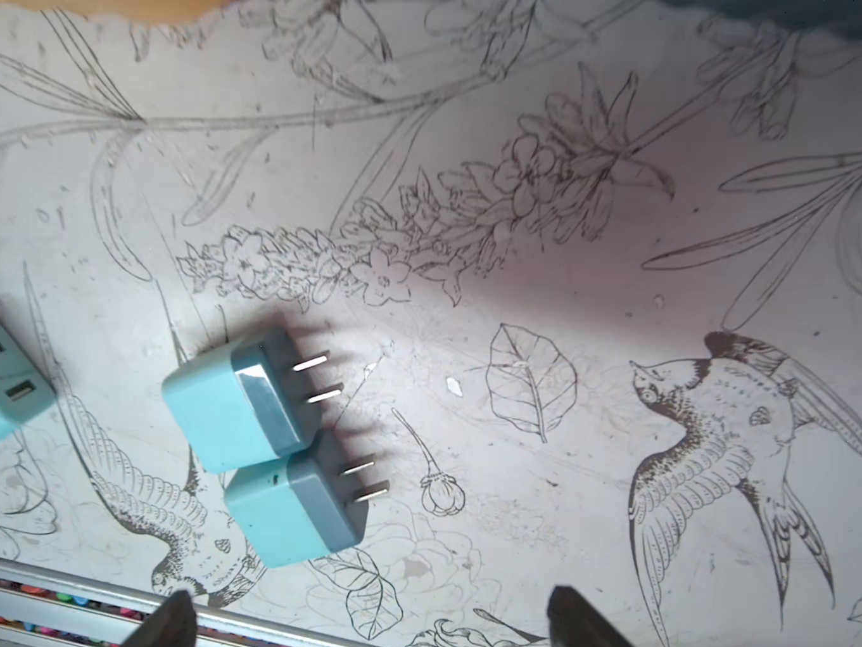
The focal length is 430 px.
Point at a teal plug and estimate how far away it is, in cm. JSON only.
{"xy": [295, 500], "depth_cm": 16.3}
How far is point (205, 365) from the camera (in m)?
0.15
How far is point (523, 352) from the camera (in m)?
0.16
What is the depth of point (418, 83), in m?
0.13
